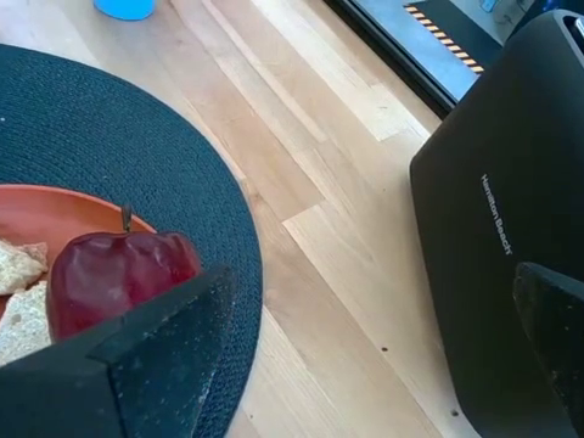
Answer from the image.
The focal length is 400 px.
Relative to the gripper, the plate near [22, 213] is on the left.
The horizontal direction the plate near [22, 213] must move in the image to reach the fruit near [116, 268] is right.
